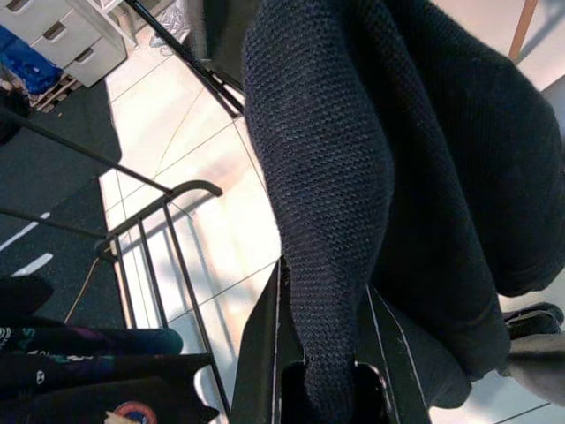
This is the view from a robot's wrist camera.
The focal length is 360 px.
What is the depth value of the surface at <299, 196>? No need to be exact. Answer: 6cm
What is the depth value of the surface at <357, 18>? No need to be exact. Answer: 7cm
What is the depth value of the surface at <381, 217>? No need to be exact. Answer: 6cm
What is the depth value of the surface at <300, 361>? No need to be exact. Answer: 6cm
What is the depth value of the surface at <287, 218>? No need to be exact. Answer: 7cm
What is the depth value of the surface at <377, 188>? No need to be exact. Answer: 6cm
